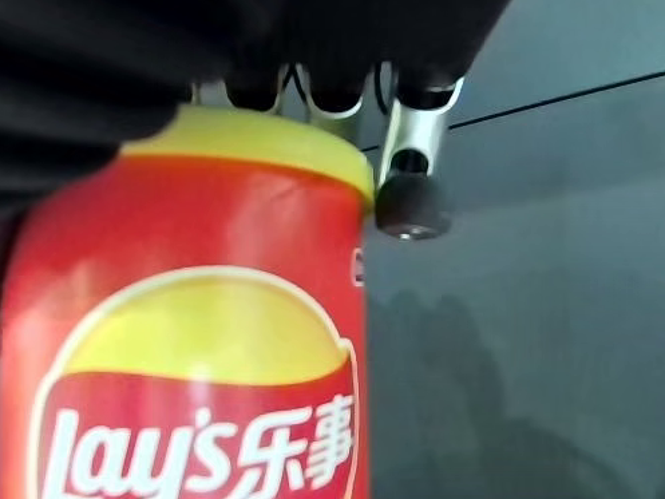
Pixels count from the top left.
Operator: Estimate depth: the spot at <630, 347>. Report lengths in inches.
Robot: 7.3 in
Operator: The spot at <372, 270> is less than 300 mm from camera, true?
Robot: Yep
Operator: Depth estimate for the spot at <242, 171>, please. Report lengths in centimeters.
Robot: 6.1 cm
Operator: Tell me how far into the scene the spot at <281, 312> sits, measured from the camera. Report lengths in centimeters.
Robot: 6.2 cm
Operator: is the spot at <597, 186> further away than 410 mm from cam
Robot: Nope
